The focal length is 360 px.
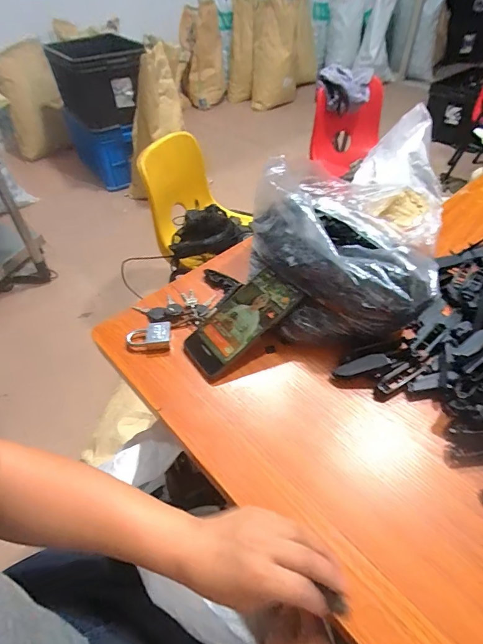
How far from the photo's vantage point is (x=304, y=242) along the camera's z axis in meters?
0.496

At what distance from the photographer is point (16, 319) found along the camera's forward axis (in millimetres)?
1406

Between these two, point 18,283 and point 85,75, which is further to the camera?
point 85,75

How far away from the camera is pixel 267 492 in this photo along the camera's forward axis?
0.384 meters

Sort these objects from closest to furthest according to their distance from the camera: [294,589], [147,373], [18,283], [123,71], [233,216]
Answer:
[294,589] → [147,373] → [233,216] → [18,283] → [123,71]

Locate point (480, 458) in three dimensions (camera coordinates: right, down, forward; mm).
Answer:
(254, 145, 387)

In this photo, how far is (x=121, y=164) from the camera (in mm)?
2325

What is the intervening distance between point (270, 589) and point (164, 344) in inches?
12.40

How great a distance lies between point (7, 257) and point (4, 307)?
258 mm

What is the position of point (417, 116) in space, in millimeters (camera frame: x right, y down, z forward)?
(677, -790, 1404)

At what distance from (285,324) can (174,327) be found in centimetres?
16.6

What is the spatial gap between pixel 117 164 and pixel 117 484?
2.397 metres

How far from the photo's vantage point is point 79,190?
217.6 centimetres

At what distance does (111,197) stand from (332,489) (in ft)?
6.911

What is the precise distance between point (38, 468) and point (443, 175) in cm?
247.4

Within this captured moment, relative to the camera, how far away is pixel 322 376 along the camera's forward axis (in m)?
0.474

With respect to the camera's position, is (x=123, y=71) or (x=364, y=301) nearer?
(x=364, y=301)

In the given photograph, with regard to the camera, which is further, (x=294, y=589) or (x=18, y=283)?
(x=18, y=283)

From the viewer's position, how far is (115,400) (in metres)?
1.065

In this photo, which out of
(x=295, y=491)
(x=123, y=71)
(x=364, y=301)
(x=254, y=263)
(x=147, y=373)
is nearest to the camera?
(x=295, y=491)

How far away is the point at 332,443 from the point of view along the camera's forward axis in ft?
1.365

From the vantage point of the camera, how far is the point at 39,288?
154.7 cm

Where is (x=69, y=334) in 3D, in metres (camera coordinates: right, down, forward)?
(-0.652, 0.046, 1.386)
